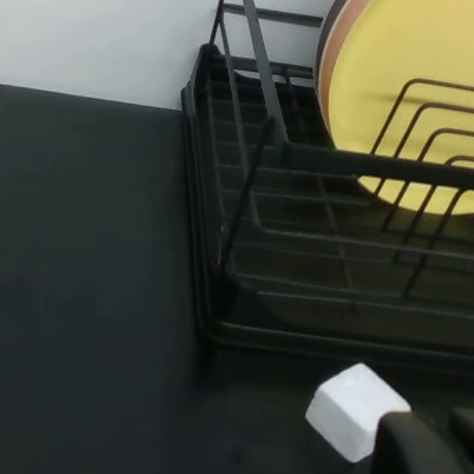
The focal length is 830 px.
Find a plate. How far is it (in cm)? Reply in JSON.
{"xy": [458, 84], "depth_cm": 57.6}
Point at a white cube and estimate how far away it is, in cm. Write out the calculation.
Position in the image: (354, 411)
Edges: (326, 440), (382, 379)
Size in pixels = √((382 - 326)² + (440 - 379)²) = 83 px
Real size ≈ 4.3 cm
Distance from the camera = focal length × real size / size in pixels = 830 × 4.3 / 83 = 43.0 cm
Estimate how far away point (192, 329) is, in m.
0.50
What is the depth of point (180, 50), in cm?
70.7
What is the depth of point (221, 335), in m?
0.49
